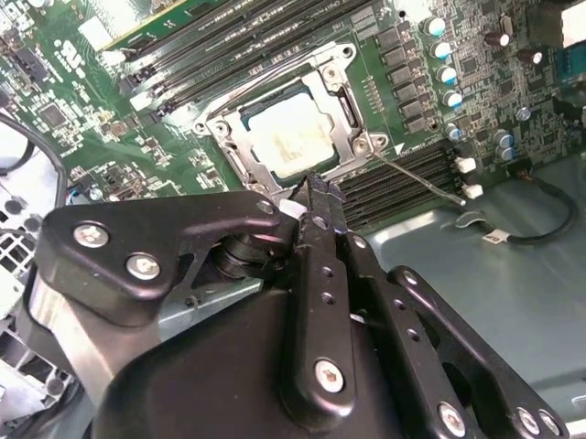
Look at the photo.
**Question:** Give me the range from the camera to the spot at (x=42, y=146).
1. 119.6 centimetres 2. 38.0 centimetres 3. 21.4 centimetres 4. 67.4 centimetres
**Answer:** 3. 21.4 centimetres

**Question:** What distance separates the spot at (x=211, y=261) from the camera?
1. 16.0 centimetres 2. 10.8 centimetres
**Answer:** 2. 10.8 centimetres

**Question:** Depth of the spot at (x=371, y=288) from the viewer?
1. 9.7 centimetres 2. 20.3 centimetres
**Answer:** 1. 9.7 centimetres

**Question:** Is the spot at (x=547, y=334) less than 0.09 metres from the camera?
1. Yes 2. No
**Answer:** 2. No

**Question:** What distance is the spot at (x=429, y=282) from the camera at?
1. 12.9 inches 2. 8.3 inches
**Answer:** 2. 8.3 inches

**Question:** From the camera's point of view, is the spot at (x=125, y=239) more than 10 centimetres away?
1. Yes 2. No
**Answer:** 2. No

